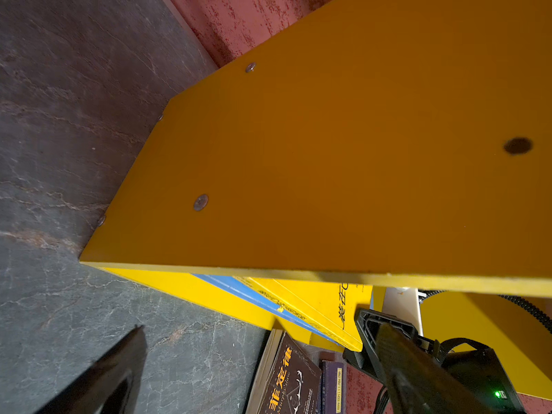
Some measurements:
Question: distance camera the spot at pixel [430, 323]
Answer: 47 cm

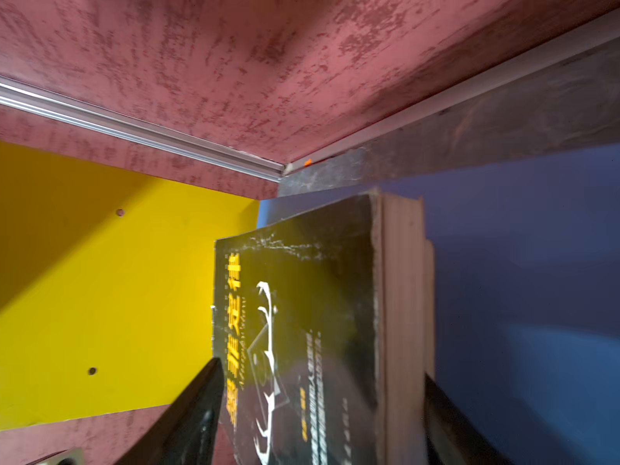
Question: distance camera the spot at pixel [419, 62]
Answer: 26 cm

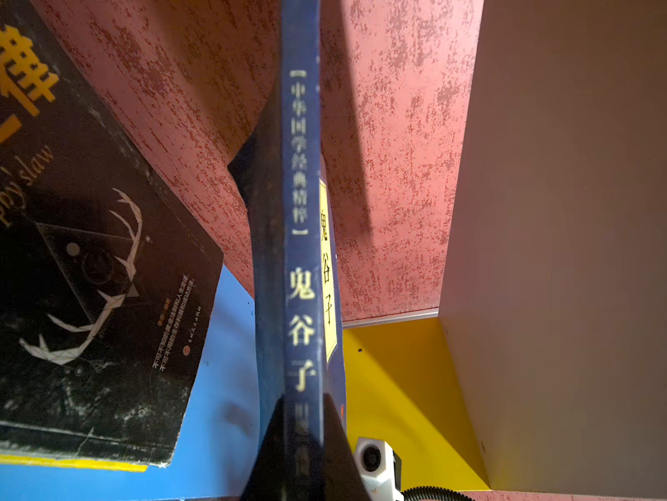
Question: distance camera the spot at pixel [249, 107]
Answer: 33 cm

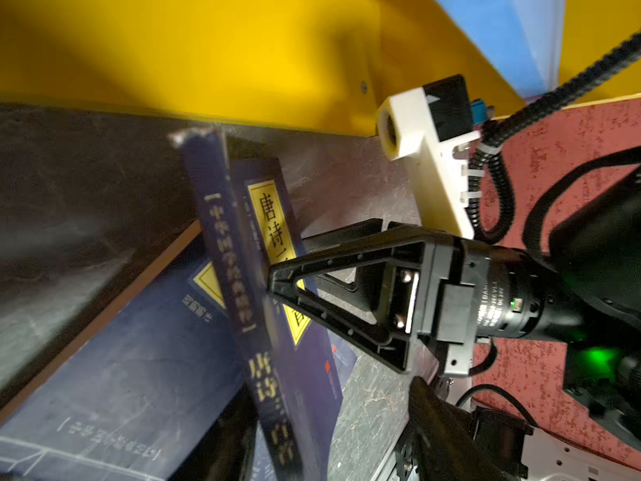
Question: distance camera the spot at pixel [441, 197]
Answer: 15 cm

